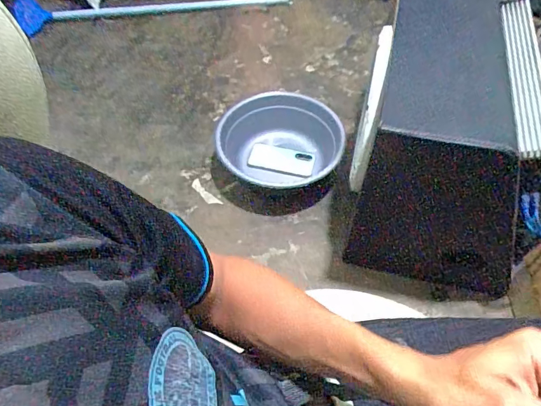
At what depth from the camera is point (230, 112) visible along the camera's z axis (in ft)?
3.382

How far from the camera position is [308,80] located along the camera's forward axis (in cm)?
126.6

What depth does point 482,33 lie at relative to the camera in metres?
0.645

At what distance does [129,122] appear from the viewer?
122.3cm

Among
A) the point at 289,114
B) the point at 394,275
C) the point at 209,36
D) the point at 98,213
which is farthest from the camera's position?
the point at 209,36

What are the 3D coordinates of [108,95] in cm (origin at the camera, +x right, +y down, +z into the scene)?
(-51.2, -34.0, 126.1)

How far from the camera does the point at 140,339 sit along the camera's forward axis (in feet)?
0.745

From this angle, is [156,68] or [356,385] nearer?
[356,385]

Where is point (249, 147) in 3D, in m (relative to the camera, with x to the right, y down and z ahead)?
(-0.057, -0.150, 1.066)

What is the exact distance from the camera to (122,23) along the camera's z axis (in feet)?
4.879

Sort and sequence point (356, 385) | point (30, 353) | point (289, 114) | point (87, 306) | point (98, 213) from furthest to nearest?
1. point (289, 114)
2. point (356, 385)
3. point (98, 213)
4. point (87, 306)
5. point (30, 353)

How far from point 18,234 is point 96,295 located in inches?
1.95

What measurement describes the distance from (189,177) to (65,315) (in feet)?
2.772

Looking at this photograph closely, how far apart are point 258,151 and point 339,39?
2.340 feet

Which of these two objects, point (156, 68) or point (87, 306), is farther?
point (156, 68)

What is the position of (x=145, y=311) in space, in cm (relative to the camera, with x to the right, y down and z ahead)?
(-7.6, 6.5, 24.0)

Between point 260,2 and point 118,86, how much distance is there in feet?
2.042

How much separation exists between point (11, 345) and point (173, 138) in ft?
3.386

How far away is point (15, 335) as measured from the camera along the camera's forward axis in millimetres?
180

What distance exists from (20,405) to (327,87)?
1230 millimetres

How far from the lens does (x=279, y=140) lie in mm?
1075

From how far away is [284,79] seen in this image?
1284 mm
